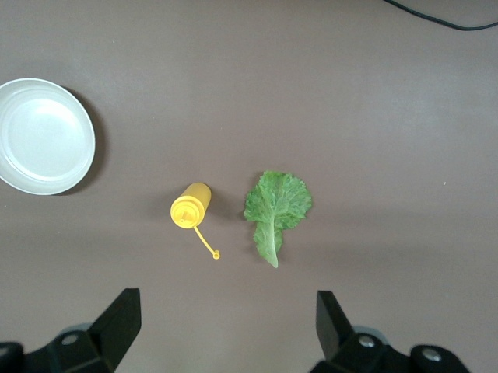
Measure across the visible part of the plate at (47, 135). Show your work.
Physical size: about 19.4 cm
Edge pixels: (47, 81), (47, 194)
Apparent size = 194 - 81 = 113 px
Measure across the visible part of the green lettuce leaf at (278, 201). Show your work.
Physical size: about 14.0 cm
Edge pixels: (255, 242), (293, 175)
Apparent size = sqrt((293 - 255)^2 + (242 - 175)^2) = 77 px
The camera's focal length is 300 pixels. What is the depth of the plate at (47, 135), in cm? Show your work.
Distance = focal length * physical size / apparent size = 300 * 19.4 / 113 = 51.5 cm
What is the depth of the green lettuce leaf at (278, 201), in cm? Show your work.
Distance = focal length * physical size / apparent size = 300 * 14.0 / 77 = 54.5 cm
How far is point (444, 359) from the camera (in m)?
0.09
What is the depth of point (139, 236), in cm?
57.2
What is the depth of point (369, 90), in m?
0.53
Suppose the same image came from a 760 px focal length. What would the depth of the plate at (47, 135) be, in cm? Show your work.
Distance = focal length * physical size / apparent size = 760 * 19.4 / 113 = 130.5 cm
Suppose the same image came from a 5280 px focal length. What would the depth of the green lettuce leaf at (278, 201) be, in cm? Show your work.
Distance = focal length * physical size / apparent size = 5280 * 14.0 / 77 = 960.0 cm
